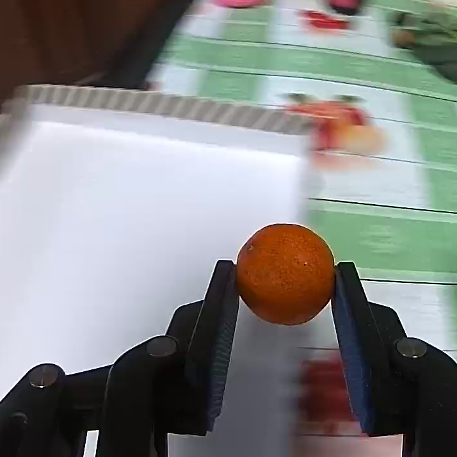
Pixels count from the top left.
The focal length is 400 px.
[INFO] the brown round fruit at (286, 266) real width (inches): 1.1
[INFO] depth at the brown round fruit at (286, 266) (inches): 4.3
